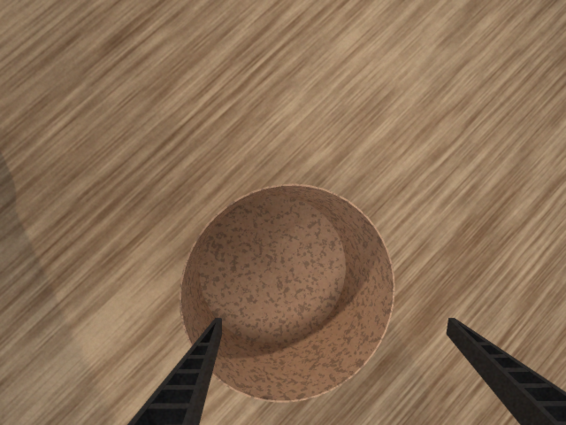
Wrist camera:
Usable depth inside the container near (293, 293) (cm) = 6.7
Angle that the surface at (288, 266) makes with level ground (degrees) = 0
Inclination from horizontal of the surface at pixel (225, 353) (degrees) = 87
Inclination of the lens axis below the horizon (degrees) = 80
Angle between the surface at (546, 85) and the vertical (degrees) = 90
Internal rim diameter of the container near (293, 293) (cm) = 12.0
